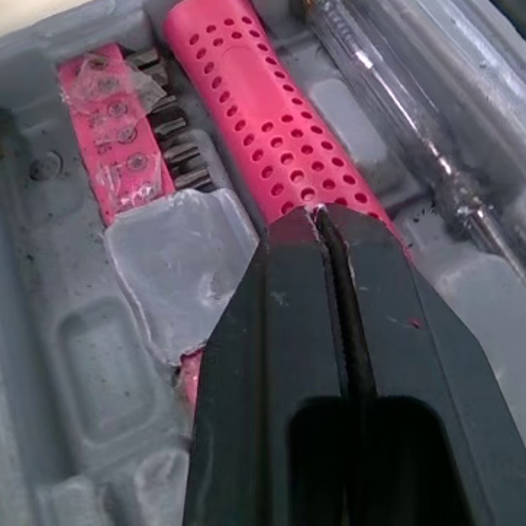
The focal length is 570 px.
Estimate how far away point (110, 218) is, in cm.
11.1
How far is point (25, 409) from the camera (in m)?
0.094
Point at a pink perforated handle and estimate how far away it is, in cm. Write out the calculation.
Pixel: (267, 128)
Edge pixels: (230, 153), (309, 102)
Size in pixels = sqrt((309 - 230)^2 + (153 - 102)^2) = 94 px
True size: about 2.0 cm
Distance from the camera = focal length * true size / size in pixels = 570 * 2.0 / 94 = 12.1 cm
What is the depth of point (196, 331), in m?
0.097
